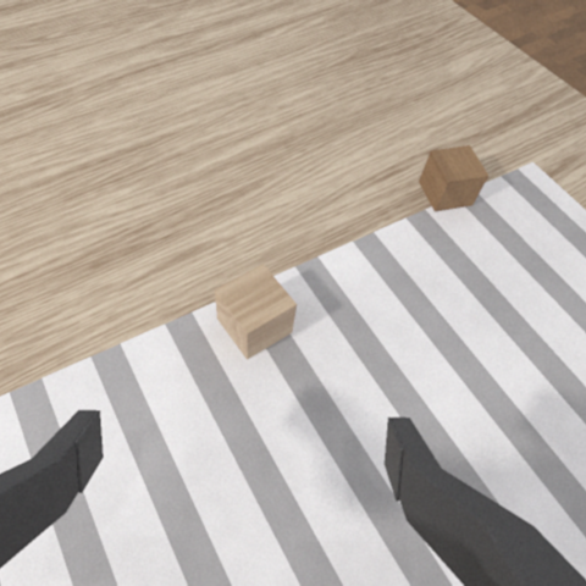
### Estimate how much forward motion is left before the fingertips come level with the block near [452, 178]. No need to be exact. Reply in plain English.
About 6 inches.

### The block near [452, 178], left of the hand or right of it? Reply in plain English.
right

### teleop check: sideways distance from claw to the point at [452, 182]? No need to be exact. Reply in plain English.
Should be 4 inches right.

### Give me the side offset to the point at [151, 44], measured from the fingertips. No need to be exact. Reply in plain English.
Probably 3 inches left.

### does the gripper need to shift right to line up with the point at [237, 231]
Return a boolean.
False

